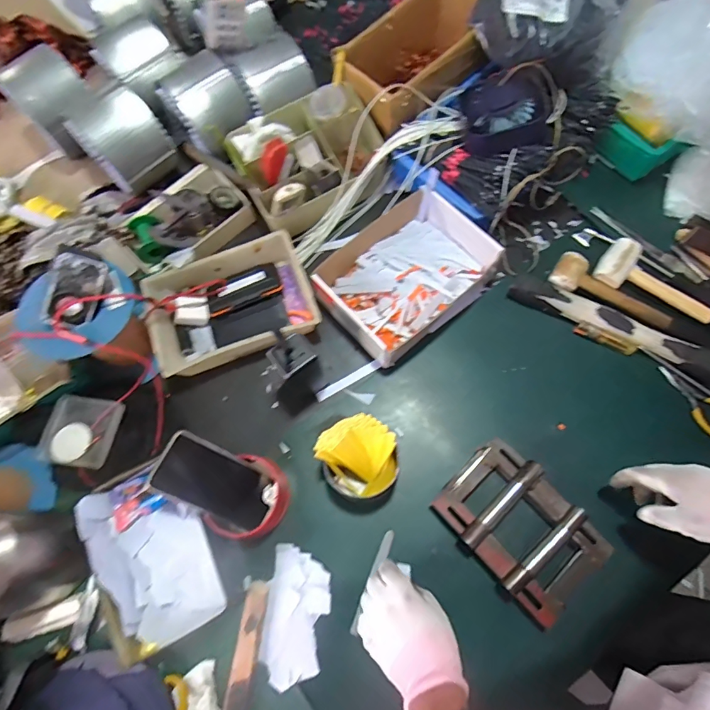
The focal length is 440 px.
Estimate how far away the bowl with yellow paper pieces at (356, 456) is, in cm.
59.6
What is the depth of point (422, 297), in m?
0.654
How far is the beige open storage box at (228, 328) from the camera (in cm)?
69.9
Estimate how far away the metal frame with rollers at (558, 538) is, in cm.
58.0
